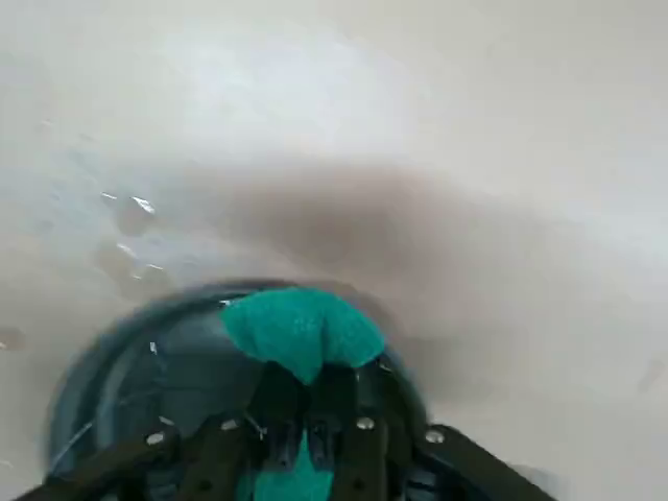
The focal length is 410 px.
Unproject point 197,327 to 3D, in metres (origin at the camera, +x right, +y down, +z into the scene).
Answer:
(-0.065, 0.034, 0.187)

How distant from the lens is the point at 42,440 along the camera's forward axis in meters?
0.196

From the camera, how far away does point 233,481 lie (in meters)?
0.081

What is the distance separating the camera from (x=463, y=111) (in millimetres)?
168

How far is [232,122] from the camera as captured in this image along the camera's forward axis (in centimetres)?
16.6

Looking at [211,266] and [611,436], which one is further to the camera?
[611,436]

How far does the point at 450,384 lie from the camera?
0.198m

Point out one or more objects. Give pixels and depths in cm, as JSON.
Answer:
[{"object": "black pan", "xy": [125, 366], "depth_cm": 19.0}, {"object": "sponge", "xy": [303, 328], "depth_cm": 13.6}]

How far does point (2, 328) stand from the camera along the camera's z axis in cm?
18.3

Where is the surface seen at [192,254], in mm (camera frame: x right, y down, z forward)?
(-64, 0, 178)

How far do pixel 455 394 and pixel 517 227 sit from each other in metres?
0.086

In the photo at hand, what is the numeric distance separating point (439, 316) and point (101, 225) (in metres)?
0.157

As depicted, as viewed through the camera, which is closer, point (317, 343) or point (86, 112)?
point (317, 343)

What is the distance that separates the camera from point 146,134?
16.6cm

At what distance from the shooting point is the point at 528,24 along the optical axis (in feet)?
0.530

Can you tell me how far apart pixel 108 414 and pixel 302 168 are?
150 millimetres

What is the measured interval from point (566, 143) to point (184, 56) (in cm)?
16.3
